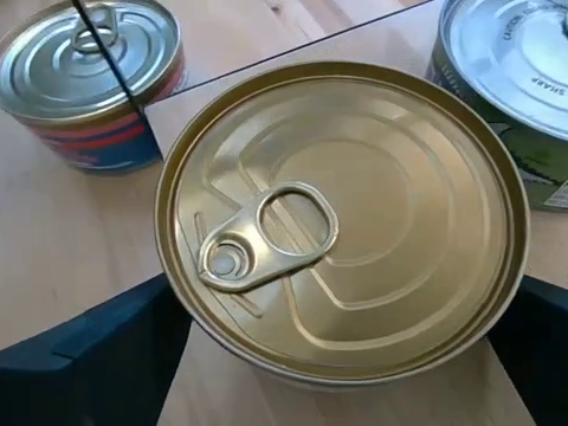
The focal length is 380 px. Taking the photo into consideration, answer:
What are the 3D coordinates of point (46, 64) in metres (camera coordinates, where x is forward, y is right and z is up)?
(0.170, -0.103, 0.064)

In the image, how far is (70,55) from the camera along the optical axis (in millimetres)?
172

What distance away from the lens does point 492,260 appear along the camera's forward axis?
80 millimetres

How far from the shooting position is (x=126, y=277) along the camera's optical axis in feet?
0.544

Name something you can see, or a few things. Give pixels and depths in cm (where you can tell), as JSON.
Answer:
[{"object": "red-and-blue tin", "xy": [83, 82], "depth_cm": 16.3}, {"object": "green label", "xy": [542, 162]}, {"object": "gold-topped tin", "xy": [343, 219], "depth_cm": 8.6}]

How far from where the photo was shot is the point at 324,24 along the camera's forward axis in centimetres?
23.1

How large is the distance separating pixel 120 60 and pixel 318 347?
0.493ft

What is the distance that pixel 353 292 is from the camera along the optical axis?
0.080 m

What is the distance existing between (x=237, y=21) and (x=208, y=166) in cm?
18.2

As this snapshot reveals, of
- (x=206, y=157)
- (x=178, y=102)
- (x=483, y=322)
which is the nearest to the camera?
(x=483, y=322)

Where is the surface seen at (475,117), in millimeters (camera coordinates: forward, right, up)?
(91, 46, 23)

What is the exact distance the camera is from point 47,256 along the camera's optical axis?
0.174 m

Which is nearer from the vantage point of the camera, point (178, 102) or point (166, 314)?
point (166, 314)

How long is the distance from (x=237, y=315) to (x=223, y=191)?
0.029 meters

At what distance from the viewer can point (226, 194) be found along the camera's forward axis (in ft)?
0.297

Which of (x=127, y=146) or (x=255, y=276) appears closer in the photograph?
(x=255, y=276)

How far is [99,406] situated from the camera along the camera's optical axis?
0.066 meters
